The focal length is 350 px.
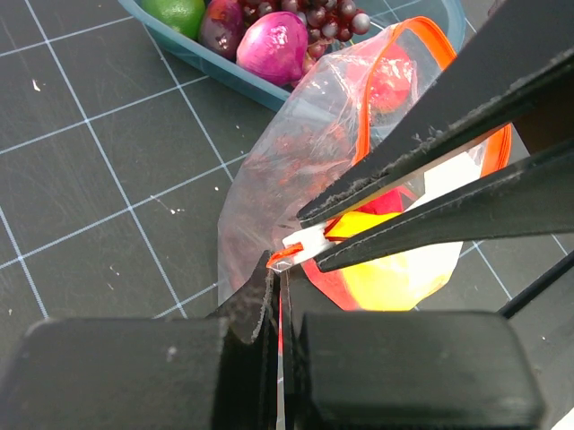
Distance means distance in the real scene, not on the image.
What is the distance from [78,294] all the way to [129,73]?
242mm

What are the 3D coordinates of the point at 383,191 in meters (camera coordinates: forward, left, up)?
(0.098, -0.026, 0.007)

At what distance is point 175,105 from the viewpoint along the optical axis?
1.276 feet

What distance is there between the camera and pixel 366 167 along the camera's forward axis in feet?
0.298

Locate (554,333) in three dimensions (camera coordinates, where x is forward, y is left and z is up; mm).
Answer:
(392, -300, -131)

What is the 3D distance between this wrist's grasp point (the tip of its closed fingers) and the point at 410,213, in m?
0.073

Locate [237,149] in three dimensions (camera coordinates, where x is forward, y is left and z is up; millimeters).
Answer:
(387, 56, 75)

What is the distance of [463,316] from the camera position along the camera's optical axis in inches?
1.38

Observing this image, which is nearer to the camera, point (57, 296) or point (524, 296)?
point (57, 296)

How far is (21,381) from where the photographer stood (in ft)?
0.102

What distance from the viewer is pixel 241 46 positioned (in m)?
0.333

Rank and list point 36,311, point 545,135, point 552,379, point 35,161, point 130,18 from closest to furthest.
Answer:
point 545,135 < point 36,311 < point 35,161 < point 552,379 < point 130,18

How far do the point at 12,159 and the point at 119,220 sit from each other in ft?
0.397

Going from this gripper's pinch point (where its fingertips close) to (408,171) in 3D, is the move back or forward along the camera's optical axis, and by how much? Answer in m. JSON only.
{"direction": "back", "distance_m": 0.062}

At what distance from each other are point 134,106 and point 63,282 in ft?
0.638

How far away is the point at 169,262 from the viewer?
13.40 inches

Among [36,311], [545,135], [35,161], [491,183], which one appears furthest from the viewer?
[35,161]

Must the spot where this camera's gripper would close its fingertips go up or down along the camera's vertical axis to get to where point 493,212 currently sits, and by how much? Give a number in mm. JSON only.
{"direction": "up", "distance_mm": 19}

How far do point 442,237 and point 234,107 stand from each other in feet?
1.172

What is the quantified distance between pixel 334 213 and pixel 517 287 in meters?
0.399

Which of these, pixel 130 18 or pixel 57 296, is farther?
pixel 130 18

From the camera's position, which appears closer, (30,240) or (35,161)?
(30,240)

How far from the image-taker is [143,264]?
13.20 inches

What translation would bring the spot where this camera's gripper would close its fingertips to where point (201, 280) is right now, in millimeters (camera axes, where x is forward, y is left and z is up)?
(192, 81, -44)

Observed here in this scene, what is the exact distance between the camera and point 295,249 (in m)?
0.113

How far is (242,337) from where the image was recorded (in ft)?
0.142

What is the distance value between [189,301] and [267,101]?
0.223 metres
